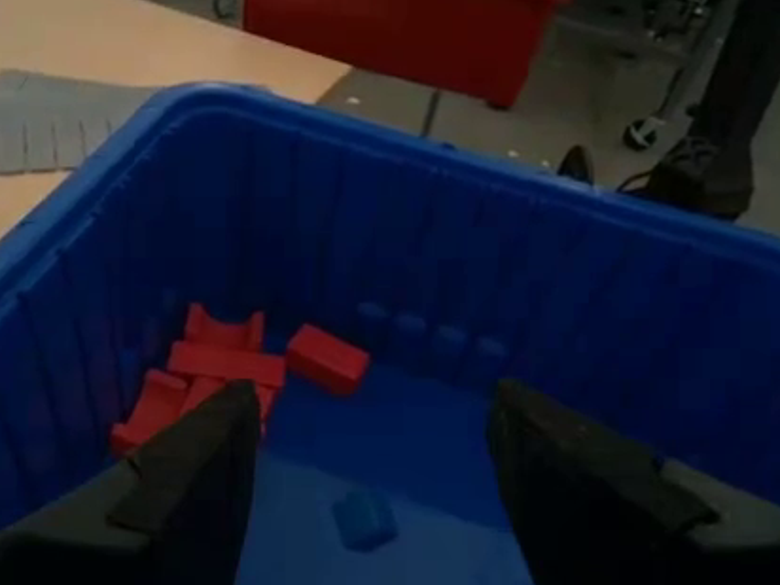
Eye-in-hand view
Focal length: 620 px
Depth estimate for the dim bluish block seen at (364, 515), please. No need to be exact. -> The depth is 42 centimetres.
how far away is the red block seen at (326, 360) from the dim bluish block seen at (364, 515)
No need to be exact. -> Straight line: 12 centimetres.
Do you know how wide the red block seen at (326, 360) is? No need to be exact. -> Maybe 4 centimetres.
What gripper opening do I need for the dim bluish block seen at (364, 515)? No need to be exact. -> About 4 centimetres.
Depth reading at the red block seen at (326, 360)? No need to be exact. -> Roughly 47 centimetres from the viewpoint.
